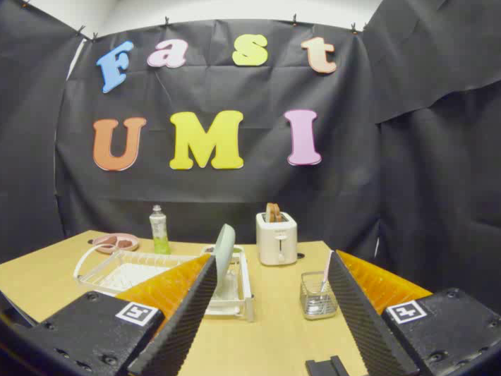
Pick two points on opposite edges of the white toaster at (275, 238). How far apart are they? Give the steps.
Actual size: about 13.0 cm
Edge pixels: (256, 238), (296, 238)
Size in the image = 296 - 256 = 40 px
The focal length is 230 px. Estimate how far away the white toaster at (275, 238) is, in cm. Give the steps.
Depth = focal length * actual size / size in the image = 230 * 13.0 / 40 = 74.8 cm
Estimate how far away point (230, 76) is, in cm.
106.2
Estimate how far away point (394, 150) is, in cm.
97.2
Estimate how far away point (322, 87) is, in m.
1.124
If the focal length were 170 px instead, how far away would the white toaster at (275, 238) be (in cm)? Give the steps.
Depth = focal length * actual size / size in the image = 170 * 13.0 / 40 = 55.2 cm
